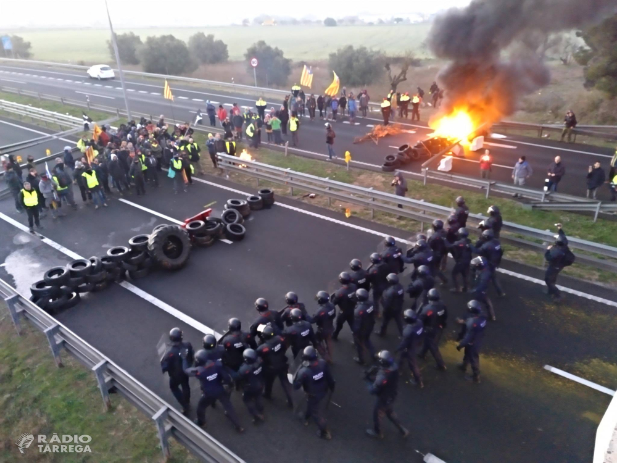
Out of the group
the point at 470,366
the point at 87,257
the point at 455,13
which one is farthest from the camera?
the point at 455,13

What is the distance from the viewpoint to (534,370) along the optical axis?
7.39 meters

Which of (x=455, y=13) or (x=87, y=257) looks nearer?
(x=87, y=257)

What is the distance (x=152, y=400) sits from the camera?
618cm

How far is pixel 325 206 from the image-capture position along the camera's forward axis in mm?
13930

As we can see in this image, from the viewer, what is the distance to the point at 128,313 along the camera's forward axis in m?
9.32

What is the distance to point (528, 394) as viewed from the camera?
6957mm

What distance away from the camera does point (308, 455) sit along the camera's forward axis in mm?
6180

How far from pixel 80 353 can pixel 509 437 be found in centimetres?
650

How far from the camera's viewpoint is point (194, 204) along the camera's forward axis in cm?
1459

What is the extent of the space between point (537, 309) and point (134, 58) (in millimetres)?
53685

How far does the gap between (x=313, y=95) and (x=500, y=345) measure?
18861 millimetres

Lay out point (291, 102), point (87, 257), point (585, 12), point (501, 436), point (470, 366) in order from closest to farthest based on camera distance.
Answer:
point (501, 436), point (470, 366), point (87, 257), point (585, 12), point (291, 102)

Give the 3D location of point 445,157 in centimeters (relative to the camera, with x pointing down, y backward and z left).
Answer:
(-256, -1595, -476)

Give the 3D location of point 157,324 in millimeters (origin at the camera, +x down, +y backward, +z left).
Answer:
(1809, -8969, 2940)

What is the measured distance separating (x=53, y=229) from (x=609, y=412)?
13.6 metres

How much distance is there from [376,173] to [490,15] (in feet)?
27.1

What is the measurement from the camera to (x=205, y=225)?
39.4 ft

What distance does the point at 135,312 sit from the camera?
30.7 feet

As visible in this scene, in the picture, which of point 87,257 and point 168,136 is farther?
point 168,136

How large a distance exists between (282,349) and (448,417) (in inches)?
102

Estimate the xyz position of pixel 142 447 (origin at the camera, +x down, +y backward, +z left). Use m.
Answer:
(2.99, -6.39, 2.31)

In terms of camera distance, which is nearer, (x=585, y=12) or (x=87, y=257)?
(x=87, y=257)
